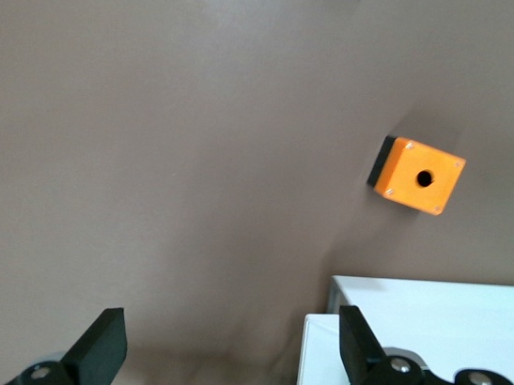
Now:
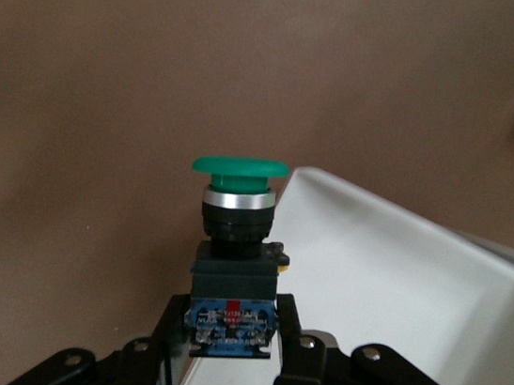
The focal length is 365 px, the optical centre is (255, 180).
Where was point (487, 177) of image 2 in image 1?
[362, 231]
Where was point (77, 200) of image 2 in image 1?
[128, 333]
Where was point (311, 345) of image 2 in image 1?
on the gripper
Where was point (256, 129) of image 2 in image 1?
[208, 260]
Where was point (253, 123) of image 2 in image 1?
[205, 258]
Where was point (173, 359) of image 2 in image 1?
on the gripper
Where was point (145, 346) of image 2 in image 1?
on the gripper
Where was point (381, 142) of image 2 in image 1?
[286, 238]
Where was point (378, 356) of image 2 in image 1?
on the gripper
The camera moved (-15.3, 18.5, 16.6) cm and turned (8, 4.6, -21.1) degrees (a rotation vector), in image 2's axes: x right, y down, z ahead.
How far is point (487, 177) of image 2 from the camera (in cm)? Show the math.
Match in image 1: (362, 231)
Lens distortion: small
With the camera's turn undone = (362, 231) rotated by (-8, -4.6, 21.1) degrees = (300, 313)
Disparity in x = 300 − 487 = -187 px
Pixels from centre = 300 − 255 = 45 px
Depth = (focal length × move right − pixels from centre × move ahead) / disparity = (365 × (-15.3) − 45 × 16.6) / (-187) = (-5584.5 − 747) / (-187) = -6331.5 / (-187) = 33.9 cm
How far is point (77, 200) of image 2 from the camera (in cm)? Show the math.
Match in image 1: (128, 333)
Lens distortion: small
With the camera's turn undone = (128, 333) rotated by (-8, -4.6, 21.1) degrees = (23, 334)
Disparity in y = 334 − 200 = 134 px
Pixels from centre = 334 − 180 = 154 px
Depth = (focal length × move down − pixels from centre × move ahead) / disparity = (365 × 18.5 − 154 × 16.6) / 134 = (6752.5 − 2556.4) / 134 = 4196.1 / 134 = 31.3 cm
